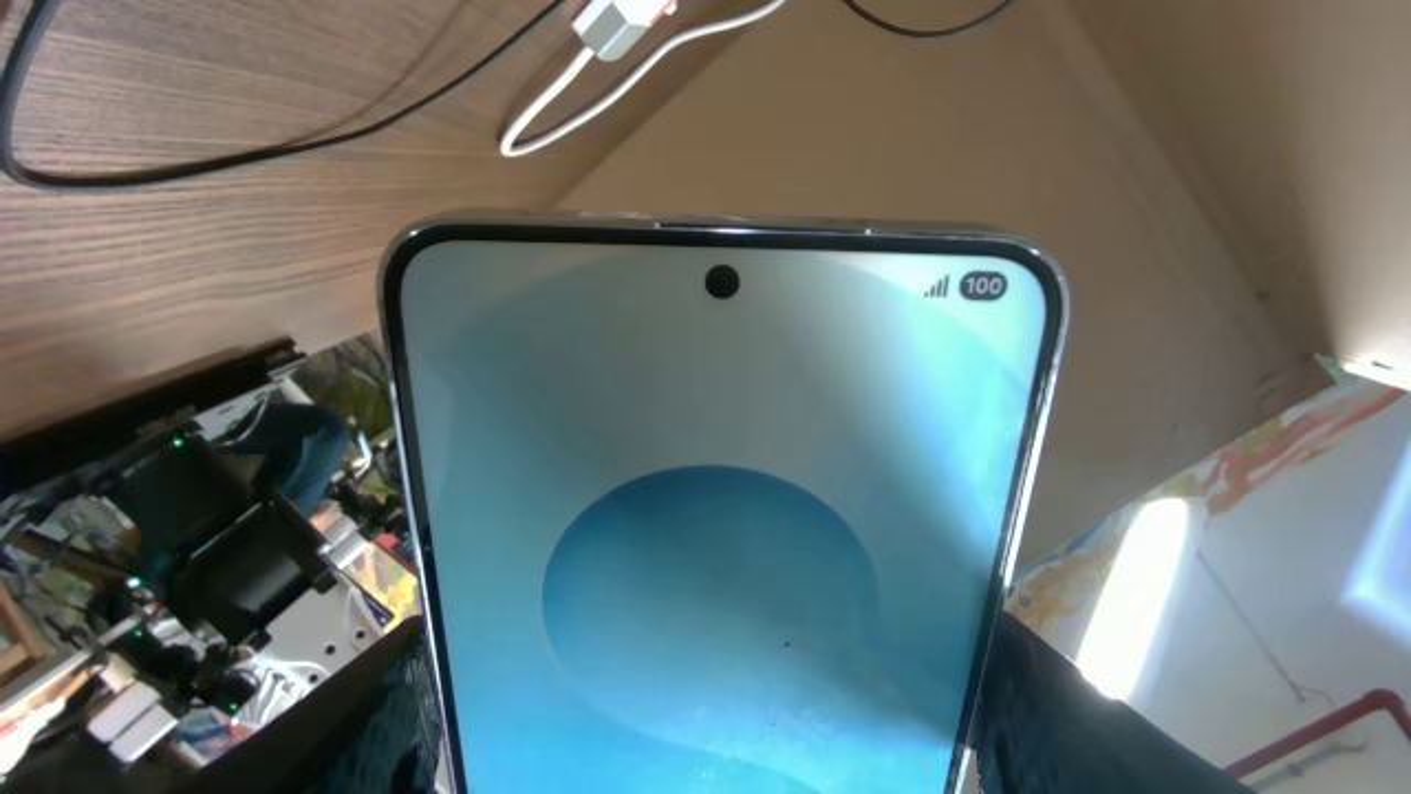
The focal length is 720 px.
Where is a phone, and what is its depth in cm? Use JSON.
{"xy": [722, 404], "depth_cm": 8.3}
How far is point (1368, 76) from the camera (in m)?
0.509
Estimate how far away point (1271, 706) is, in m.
2.142
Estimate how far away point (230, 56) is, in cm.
24.0
